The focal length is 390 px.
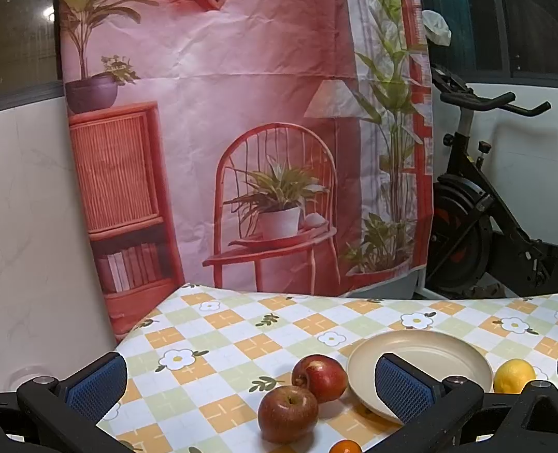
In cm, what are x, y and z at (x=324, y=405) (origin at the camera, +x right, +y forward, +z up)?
(5.9, 44.0, -21.8)

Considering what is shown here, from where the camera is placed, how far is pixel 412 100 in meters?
1.345

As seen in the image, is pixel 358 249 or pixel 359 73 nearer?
pixel 359 73

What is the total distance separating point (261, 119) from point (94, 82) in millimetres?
455

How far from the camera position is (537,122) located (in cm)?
134.8

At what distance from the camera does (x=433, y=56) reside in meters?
1.782

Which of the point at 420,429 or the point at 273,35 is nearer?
the point at 420,429

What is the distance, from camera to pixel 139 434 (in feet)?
1.284

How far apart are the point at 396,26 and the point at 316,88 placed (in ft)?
1.530

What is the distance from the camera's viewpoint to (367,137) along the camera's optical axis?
4.152 feet

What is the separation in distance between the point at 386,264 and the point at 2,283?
135.7 cm

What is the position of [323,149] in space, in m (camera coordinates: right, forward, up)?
(0.136, 1.176, 0.236)

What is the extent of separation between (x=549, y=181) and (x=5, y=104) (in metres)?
2.024

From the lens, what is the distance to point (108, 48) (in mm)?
790

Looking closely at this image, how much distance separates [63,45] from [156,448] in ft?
2.788

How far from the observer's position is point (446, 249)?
1555mm

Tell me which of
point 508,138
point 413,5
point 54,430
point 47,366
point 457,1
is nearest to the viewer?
point 54,430

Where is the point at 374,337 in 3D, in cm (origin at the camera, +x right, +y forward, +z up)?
(14.0, 53.2, -15.7)

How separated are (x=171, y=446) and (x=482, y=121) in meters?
1.787

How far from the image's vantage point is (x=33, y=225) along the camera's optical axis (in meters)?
1.026

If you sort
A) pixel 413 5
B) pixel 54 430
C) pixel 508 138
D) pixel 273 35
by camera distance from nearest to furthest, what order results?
pixel 54 430
pixel 273 35
pixel 413 5
pixel 508 138

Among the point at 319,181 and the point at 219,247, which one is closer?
the point at 219,247

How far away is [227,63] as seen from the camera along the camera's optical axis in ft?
3.143
